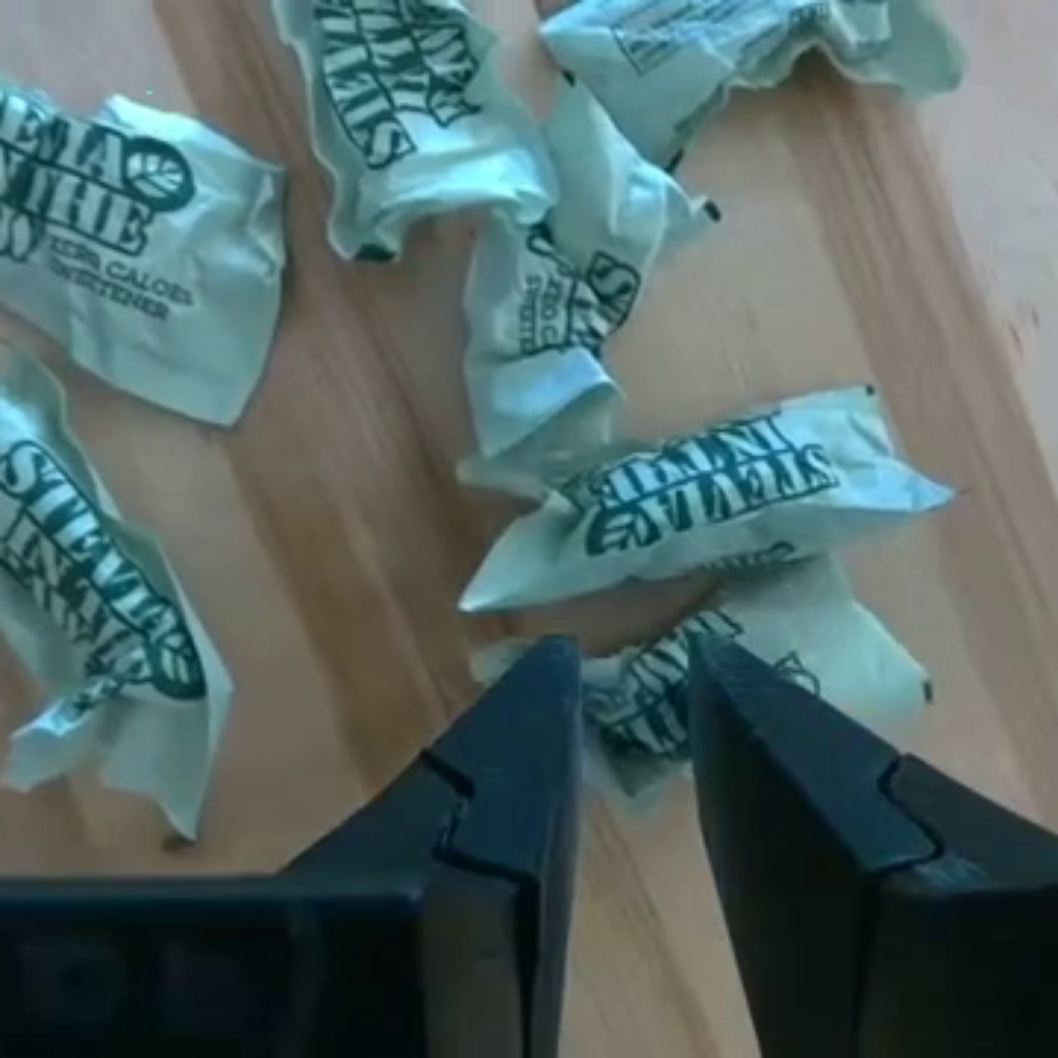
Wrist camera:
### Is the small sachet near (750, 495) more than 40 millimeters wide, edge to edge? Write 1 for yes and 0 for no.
0

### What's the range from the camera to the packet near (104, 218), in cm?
Around 10.5 centimeters.

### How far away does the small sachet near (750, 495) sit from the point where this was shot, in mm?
The small sachet near (750, 495) sits about 109 millimeters away.

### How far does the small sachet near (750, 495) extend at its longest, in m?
About 0.053 meters, I think.

